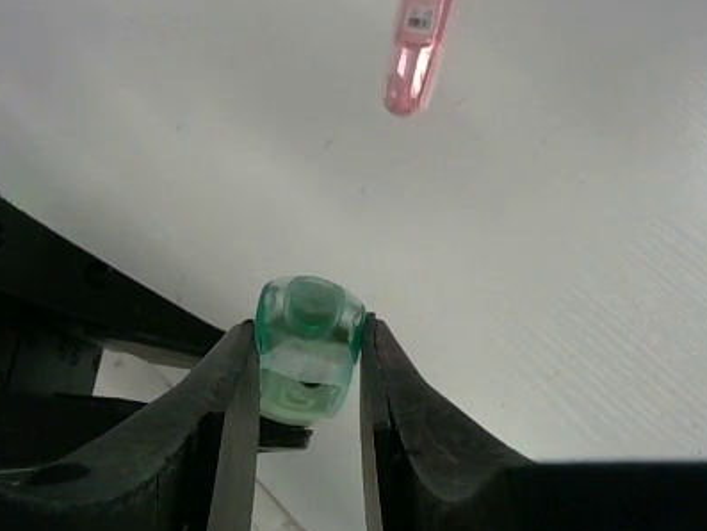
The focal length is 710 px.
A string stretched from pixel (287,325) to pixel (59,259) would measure 2.7 inches.
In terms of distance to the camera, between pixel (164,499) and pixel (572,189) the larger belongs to pixel (572,189).
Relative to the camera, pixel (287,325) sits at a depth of 5.9 inches.
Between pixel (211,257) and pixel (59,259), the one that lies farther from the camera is pixel (211,257).
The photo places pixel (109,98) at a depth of 18.3 inches.
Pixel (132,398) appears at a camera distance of 18.5 inches.
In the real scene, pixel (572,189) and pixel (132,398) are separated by 12.1 inches, point to point.
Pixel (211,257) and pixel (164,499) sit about 15.3 inches from each other.
